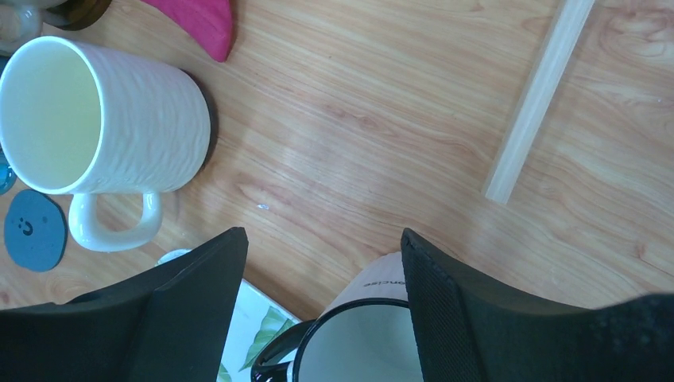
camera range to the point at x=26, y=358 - 48mm
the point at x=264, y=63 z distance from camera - 254mm
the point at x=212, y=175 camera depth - 274mm
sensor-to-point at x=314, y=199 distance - 248mm
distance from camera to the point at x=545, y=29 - 197mm
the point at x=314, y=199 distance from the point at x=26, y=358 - 203mm
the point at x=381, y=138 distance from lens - 230mm
